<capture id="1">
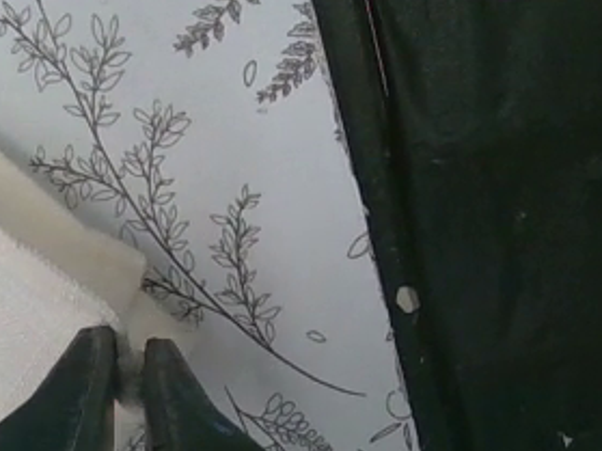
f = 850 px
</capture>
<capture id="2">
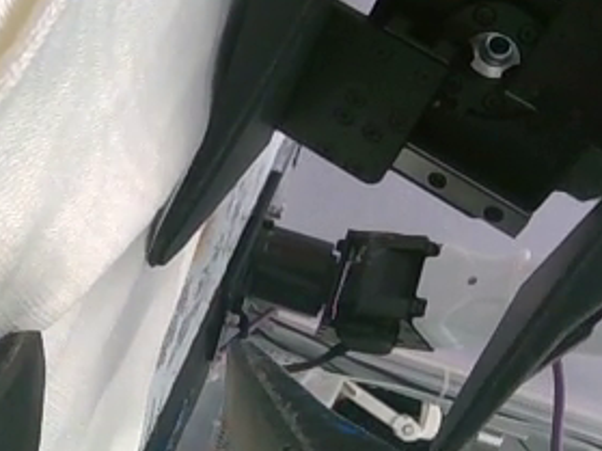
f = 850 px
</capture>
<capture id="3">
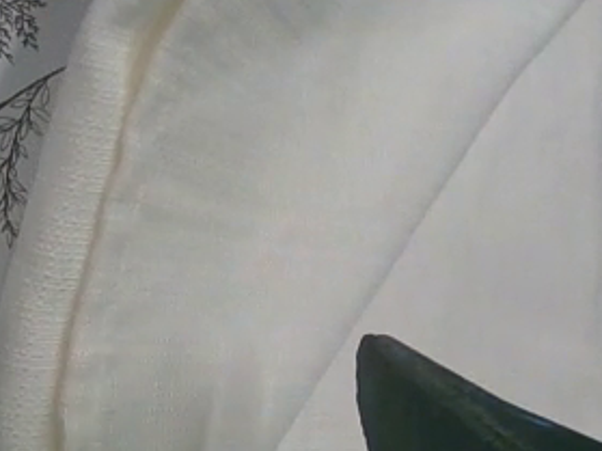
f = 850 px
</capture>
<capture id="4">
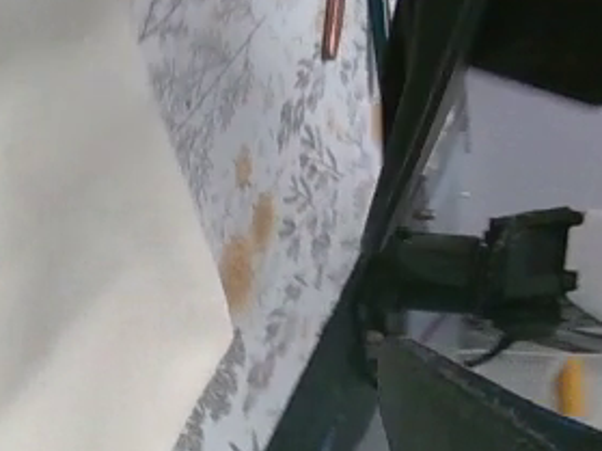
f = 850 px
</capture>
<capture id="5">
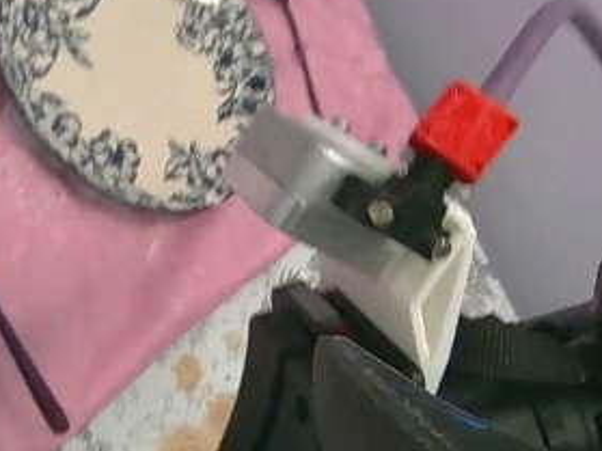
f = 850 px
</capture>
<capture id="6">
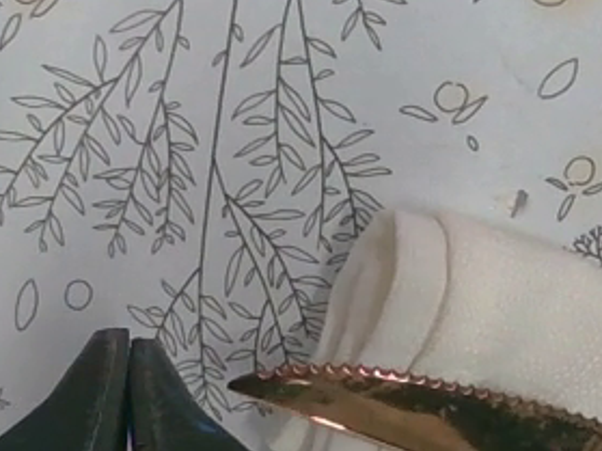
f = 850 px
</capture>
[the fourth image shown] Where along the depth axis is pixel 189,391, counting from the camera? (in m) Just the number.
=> 0.367
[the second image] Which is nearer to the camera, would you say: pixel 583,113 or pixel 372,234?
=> pixel 583,113
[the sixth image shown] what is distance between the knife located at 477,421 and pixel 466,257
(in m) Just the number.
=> 0.030
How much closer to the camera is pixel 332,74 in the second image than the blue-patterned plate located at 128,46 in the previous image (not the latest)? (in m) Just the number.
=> 0.278
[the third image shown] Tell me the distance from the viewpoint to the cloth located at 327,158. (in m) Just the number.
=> 0.214
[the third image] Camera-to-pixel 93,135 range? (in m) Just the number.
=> 0.143
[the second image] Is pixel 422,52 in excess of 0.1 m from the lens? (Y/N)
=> Y.
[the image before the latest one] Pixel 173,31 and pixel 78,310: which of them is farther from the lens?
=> pixel 173,31
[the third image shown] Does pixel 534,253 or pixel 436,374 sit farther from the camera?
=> pixel 534,253
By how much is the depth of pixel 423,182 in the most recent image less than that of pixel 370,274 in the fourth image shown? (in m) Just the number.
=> 0.461
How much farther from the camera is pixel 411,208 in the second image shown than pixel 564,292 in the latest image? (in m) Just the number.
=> 0.799
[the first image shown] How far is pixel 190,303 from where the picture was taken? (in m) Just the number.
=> 0.185
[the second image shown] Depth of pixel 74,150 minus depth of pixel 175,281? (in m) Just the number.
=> -0.153
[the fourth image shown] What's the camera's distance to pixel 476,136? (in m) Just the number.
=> 0.939
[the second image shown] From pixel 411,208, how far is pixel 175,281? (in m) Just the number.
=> 0.687
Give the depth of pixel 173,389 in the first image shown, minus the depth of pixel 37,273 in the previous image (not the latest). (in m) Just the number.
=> -0.344
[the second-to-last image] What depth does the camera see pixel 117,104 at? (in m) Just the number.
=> 0.524
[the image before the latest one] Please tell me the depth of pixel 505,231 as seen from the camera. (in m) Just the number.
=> 0.790
